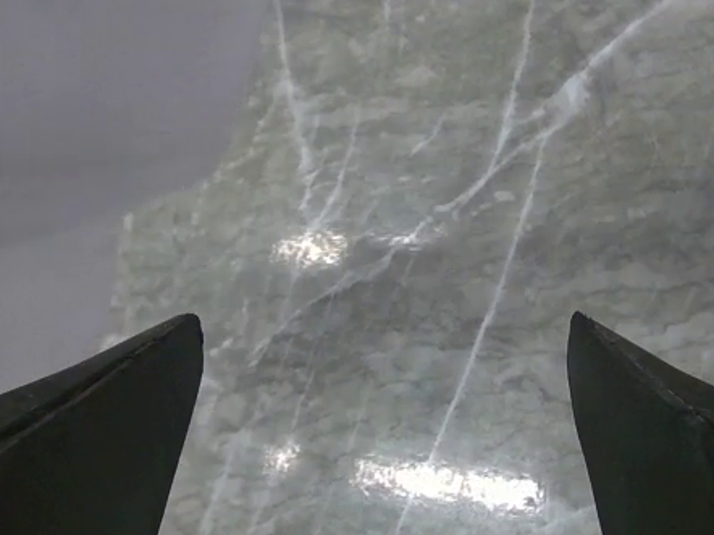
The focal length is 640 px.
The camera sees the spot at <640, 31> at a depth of 26 cm.
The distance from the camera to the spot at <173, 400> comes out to 14 cm.
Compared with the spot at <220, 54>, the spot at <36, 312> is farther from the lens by 7 cm.
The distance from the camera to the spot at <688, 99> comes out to 25 cm.
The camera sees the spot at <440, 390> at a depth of 30 cm.
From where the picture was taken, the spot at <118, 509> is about 11 cm away.
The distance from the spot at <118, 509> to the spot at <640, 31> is 26 cm.
